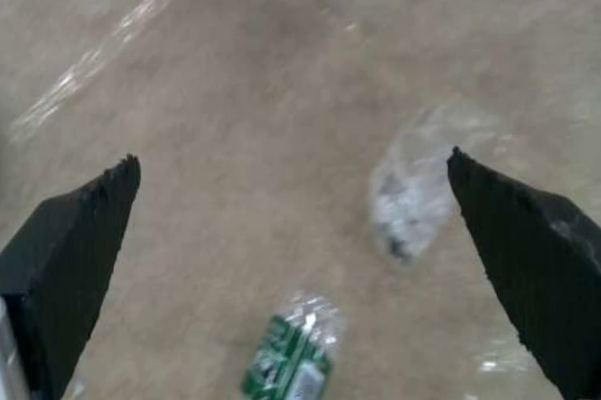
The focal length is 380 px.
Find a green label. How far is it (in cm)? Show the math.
Position in the image: (287, 376)
Edges: (255, 357), (324, 390)
Size in the image = sqrt((324 - 255)**2 + (390 - 357)**2) = 76 px
Real size ~ 6.0 cm
Distance from the camera = focal length * real size / size in the image = 380 * 6.0 / 76 = 30.0 cm
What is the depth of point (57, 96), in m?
0.511
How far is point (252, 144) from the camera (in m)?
0.459
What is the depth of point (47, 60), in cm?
54.2
